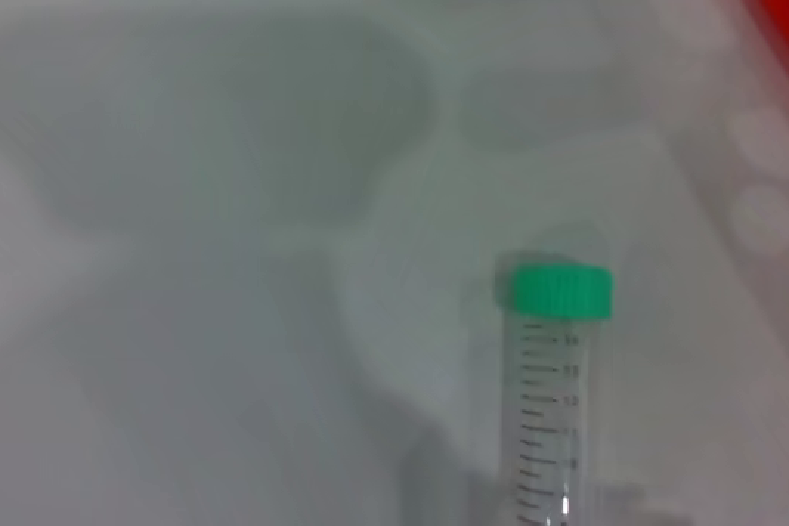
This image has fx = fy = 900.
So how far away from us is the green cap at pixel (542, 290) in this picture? 0.20 metres
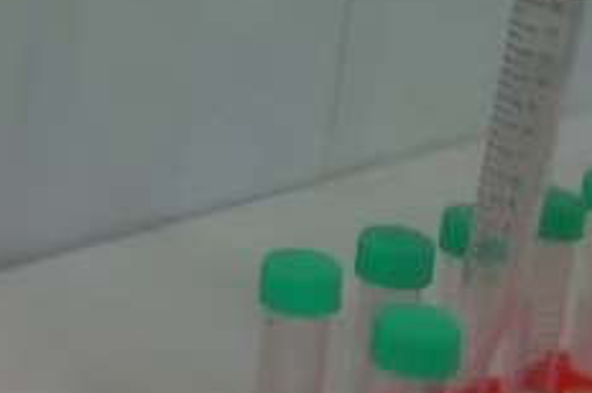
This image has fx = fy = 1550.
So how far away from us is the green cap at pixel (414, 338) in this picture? 0.36 metres
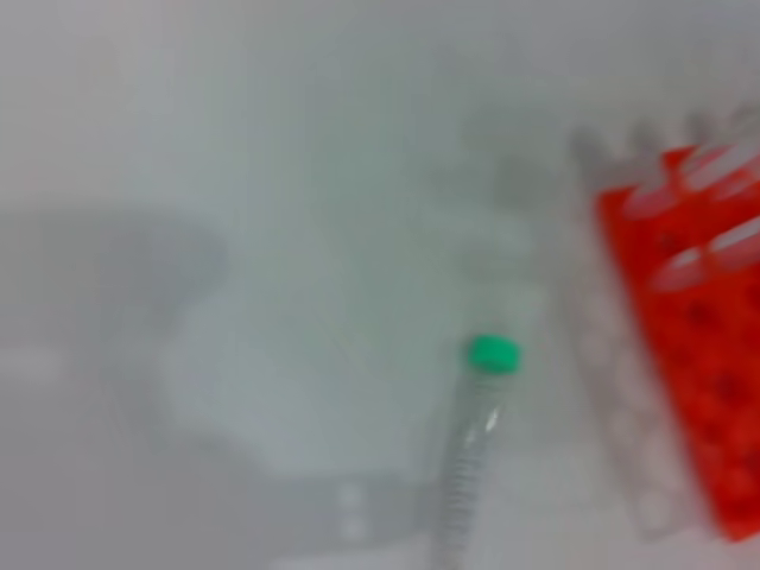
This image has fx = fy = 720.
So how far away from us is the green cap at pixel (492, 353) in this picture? 0.32 metres
